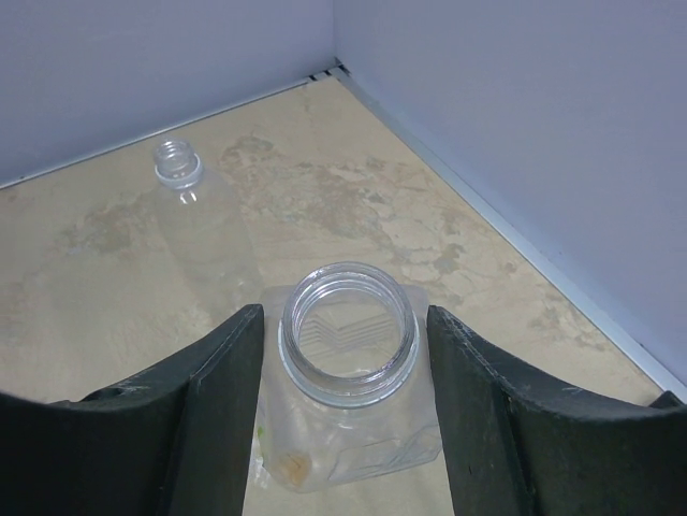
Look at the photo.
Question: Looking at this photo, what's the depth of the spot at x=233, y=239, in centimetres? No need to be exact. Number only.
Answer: 35

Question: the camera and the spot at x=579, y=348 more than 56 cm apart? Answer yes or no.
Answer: No.

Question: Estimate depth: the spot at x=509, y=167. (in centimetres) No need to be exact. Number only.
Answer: 50

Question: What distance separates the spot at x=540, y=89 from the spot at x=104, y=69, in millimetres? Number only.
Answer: 557

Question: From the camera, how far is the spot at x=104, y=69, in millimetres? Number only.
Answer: 572

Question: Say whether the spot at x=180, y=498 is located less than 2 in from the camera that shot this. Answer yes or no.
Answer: No.

